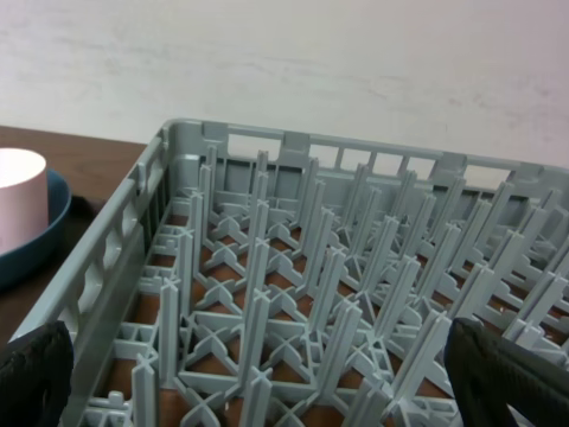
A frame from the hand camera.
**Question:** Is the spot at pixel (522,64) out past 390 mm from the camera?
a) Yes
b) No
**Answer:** a

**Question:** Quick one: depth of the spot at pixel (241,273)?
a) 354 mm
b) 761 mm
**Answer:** a

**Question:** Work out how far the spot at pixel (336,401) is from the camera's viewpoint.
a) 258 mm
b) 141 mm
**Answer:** a

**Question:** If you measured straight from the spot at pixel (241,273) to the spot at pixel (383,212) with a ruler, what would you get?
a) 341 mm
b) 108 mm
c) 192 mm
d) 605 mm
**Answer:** c

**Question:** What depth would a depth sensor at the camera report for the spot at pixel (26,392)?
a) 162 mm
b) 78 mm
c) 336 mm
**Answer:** b

